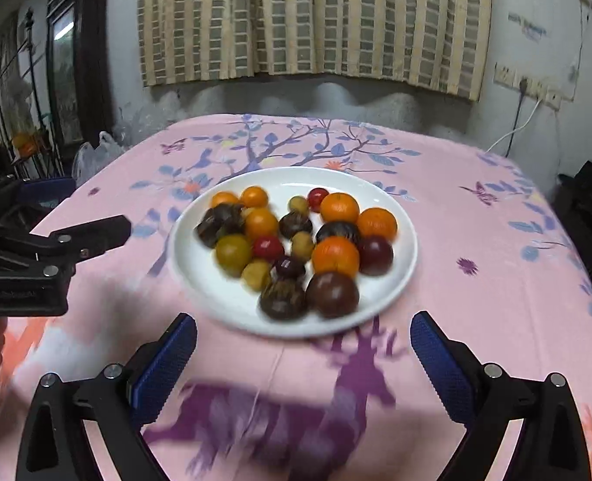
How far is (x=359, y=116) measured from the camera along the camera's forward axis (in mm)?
934

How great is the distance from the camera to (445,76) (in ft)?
2.12

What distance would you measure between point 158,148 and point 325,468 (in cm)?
61.5

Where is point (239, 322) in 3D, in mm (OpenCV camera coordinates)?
(-41, 59, 185)

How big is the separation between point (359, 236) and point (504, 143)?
3.202 ft

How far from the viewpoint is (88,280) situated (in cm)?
25.0

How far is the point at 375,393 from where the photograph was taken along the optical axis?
17.0 centimetres

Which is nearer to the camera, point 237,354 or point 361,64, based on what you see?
point 237,354

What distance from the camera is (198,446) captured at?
139mm

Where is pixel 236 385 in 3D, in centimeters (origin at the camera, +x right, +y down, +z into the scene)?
(-4.5, 10.9, 17.7)

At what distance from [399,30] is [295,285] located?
0.93 meters

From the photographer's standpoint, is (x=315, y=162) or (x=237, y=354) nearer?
(x=237, y=354)

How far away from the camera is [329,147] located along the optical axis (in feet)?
1.52

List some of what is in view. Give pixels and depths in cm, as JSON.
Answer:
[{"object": "fruits", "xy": [298, 243], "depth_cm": 25.5}, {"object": "plate", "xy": [199, 273], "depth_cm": 25.0}]

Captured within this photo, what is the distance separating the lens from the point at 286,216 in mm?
290

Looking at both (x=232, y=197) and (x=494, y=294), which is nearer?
(x=494, y=294)

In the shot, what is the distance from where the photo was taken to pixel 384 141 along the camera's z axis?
1.640ft

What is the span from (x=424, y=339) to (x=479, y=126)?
41.70 inches
